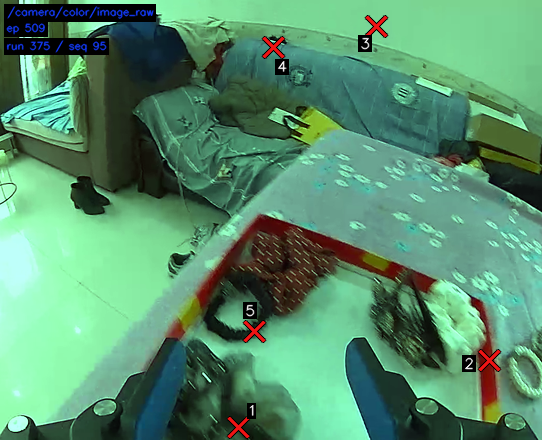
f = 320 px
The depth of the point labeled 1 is 147 mm.
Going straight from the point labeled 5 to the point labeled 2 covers 221 mm.
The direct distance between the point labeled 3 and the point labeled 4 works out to 629 mm.
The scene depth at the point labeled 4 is 1724 mm.
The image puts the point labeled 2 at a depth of 223 mm.
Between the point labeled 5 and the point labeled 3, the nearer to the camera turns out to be the point labeled 5.
